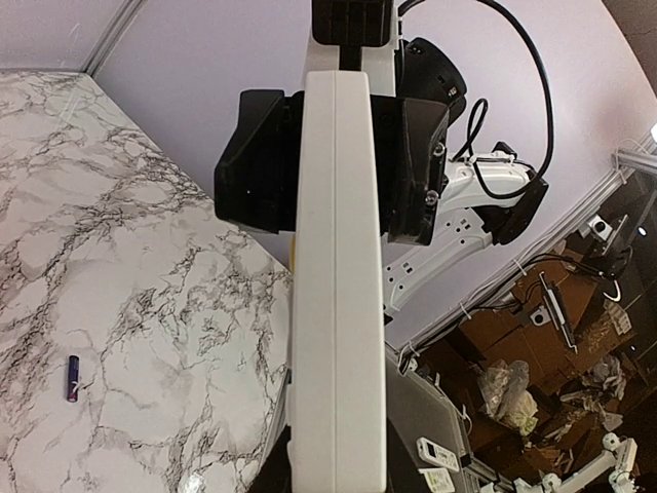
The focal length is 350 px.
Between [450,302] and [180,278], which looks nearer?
[180,278]

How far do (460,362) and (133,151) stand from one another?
7.167 ft

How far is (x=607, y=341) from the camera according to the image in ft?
7.889

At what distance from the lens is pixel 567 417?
265.6 centimetres

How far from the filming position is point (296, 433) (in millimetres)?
61

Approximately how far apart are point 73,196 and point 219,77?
389 millimetres

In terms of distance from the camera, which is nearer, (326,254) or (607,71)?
(326,254)

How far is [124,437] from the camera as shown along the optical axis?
0.240 metres

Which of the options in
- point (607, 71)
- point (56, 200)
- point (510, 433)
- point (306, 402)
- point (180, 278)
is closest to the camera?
point (306, 402)

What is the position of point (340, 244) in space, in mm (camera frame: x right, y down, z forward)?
(1, -2, 75)

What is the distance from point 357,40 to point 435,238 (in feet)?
1.236

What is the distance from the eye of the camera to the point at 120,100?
2.080 ft

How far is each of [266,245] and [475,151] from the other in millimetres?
467

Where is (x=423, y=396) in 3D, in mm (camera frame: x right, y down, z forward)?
(210, 340, 759)

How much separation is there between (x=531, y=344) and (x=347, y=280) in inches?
108.56

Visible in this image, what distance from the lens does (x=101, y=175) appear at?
17.07 inches

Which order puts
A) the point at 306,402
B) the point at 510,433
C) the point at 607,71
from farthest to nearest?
the point at 510,433, the point at 607,71, the point at 306,402

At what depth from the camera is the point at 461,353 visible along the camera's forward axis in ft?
6.934

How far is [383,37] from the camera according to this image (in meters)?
0.141

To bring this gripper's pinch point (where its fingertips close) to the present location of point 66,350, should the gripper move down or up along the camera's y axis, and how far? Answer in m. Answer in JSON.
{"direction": "down", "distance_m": 0.037}

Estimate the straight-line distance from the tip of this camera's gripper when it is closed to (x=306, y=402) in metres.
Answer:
0.039

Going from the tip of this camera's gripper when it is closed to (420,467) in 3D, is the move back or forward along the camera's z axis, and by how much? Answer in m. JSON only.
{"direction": "back", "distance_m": 0.029}

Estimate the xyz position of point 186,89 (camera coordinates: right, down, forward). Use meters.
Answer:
(-0.309, -0.341, 0.623)

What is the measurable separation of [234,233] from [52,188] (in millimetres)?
349

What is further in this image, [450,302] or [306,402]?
[450,302]

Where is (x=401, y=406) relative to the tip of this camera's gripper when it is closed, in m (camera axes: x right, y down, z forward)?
(0.136, 0.259, 0.562)

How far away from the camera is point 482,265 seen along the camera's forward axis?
728mm
